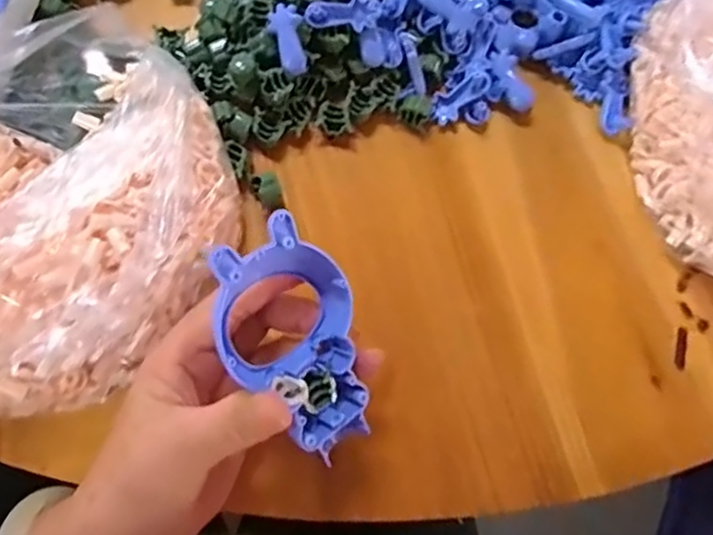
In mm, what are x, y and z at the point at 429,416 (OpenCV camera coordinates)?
(34, 70, 340)

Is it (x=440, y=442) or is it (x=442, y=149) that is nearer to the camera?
(x=440, y=442)

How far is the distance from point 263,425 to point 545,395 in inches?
6.30

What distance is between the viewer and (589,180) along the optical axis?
0.383m

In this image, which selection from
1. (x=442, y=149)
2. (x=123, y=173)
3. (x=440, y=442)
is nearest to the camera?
(x=123, y=173)

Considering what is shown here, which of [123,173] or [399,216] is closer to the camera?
[123,173]

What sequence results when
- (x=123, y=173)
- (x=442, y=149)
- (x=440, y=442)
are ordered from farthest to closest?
(x=442, y=149)
(x=440, y=442)
(x=123, y=173)

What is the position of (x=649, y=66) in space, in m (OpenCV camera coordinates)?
(0.162, -0.114, 0.363)

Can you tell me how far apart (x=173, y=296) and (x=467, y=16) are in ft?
0.748

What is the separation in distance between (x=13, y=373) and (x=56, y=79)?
6.20 inches

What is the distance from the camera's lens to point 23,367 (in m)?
0.296

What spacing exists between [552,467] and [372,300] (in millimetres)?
117

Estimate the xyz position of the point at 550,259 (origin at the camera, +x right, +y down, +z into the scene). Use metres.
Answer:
(0.105, -0.007, 0.371)

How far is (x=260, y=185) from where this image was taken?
342mm

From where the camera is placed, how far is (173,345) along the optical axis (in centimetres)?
28.0

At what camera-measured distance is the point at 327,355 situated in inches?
11.51

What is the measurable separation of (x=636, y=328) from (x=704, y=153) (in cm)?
9.9

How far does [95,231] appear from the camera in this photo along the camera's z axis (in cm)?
30.1

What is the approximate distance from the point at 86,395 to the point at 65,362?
24 mm

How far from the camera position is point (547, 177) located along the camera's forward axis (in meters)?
0.383

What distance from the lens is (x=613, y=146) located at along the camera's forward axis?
15.28 inches

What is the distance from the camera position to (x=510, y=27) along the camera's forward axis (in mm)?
384
